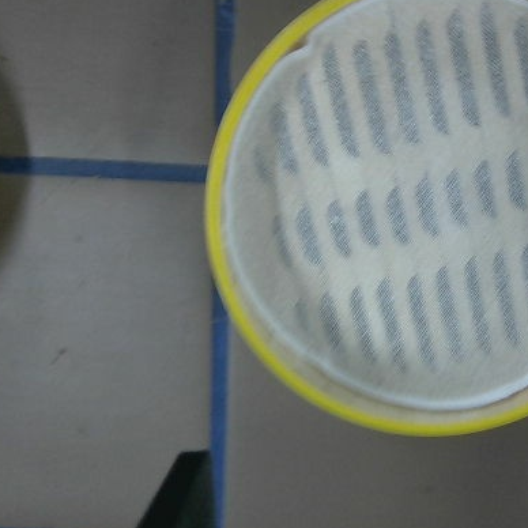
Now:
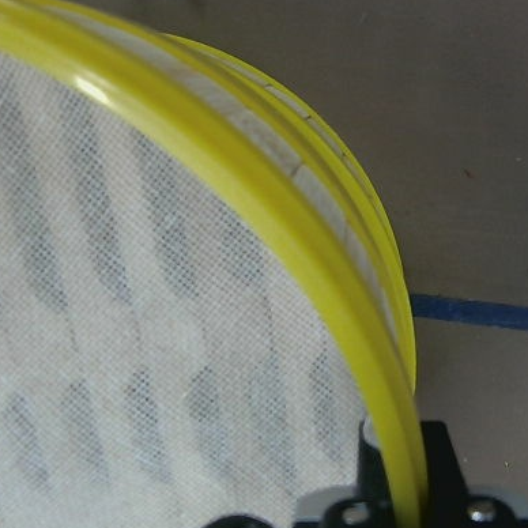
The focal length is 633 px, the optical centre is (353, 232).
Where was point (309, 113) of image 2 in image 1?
out of view
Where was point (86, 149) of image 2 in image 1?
out of view
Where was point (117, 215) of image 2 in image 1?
out of view
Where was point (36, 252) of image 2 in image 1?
out of view
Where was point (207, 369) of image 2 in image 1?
out of view
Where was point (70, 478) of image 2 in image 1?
out of view
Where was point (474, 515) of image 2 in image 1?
on the gripper
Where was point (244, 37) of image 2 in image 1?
out of view
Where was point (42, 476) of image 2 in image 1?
out of view
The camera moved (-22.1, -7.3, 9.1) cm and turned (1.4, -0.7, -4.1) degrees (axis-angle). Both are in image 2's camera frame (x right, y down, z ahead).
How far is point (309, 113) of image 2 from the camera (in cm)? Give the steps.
Same point in image 1: out of view, so can't triangulate
Depth ≈ 23.6 cm
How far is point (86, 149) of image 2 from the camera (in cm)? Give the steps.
Same point in image 1: out of view, so can't triangulate
Depth ≈ 13.4 cm
